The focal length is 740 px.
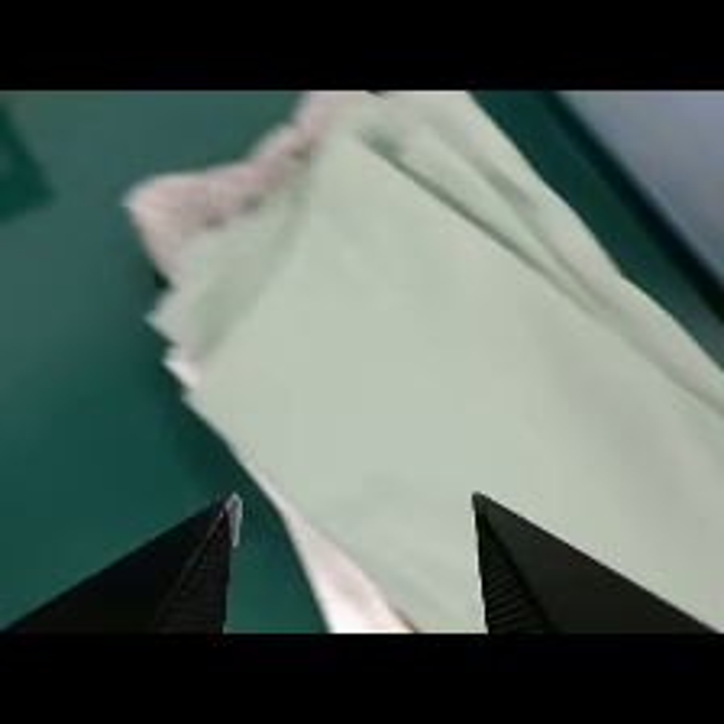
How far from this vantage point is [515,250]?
1.459ft

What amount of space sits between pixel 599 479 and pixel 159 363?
0.25 metres

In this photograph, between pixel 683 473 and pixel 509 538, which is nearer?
pixel 509 538

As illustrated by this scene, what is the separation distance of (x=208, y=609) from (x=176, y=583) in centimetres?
2.3

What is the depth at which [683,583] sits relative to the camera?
0.38 metres

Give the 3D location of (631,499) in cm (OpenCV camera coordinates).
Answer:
(17.1, 5.2, 40.0)

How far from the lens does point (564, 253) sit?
17.36 inches

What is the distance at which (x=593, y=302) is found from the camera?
433 millimetres

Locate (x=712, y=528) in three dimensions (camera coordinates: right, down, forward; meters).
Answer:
(0.210, 0.067, 0.392)

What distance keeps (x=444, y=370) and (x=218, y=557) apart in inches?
11.37

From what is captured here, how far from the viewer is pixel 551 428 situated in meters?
0.41

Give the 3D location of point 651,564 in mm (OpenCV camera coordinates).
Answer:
(176, 85, 388)

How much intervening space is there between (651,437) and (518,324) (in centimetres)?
9.5

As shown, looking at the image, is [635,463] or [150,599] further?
[635,463]

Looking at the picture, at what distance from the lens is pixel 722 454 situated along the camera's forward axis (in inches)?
15.94

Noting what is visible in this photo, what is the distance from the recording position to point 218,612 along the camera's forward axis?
15.4 centimetres

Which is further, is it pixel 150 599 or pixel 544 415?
pixel 544 415

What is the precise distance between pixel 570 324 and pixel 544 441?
0.07m

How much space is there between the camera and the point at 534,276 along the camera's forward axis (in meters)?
0.43

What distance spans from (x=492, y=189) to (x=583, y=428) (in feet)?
0.51

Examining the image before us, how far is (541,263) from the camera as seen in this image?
440 millimetres
